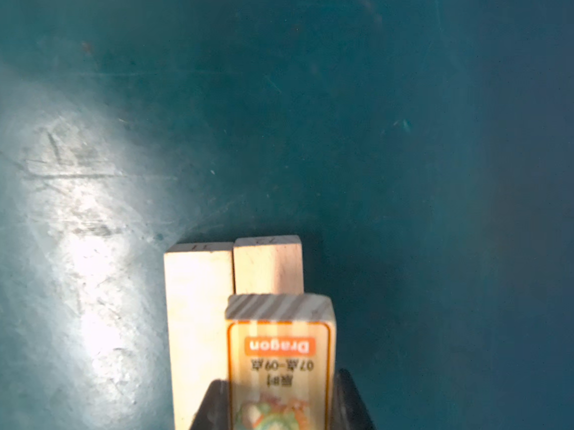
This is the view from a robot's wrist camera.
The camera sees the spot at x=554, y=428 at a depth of 15.2 cm.
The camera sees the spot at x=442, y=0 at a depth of 12.9 cm.
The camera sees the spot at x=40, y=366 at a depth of 13.8 cm.
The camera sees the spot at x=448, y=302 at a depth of 14.3 cm.
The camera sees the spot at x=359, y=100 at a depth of 13.2 cm.
